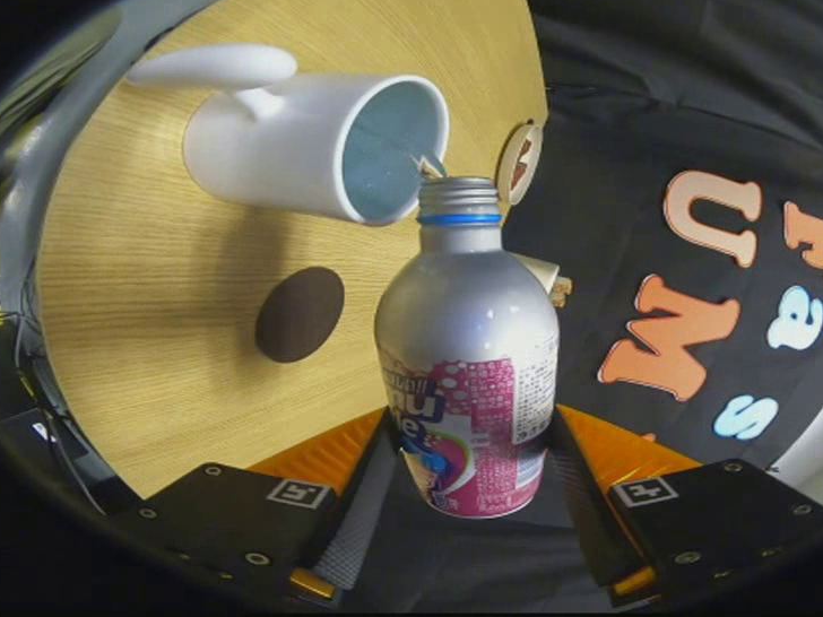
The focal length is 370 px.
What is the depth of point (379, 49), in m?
0.22
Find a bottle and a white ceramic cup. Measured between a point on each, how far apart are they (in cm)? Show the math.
Bottle: at (467, 358), depth ≈ 10.7 cm
White ceramic cup: at (318, 146), depth ≈ 11.5 cm
Offset across the image ≈ 9.7 cm
Depth offset = 11.5 - 10.7 = 0.8 cm
Distance = √(offset across the image² + depth offset²) = √(9.7² + 0.8²) = 9.7 cm
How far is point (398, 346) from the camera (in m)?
0.11
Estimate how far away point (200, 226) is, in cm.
15.0
